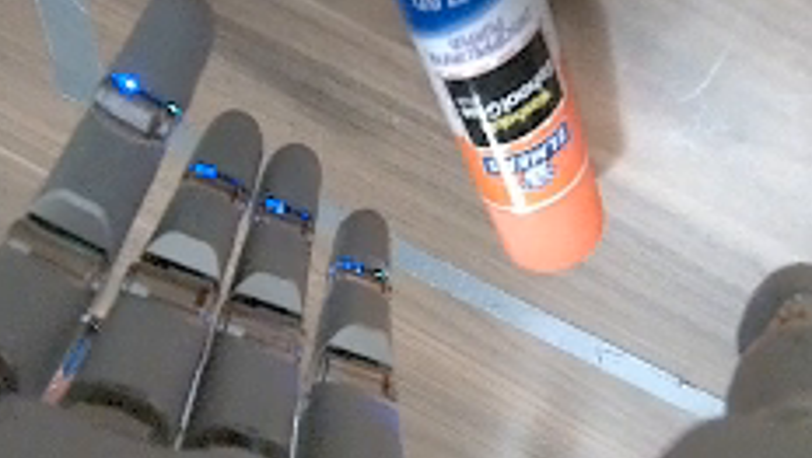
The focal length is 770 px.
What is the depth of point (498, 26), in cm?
13.9
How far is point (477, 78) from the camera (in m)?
0.15
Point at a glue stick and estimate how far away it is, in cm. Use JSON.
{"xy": [474, 15], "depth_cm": 13.7}
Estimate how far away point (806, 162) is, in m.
0.17
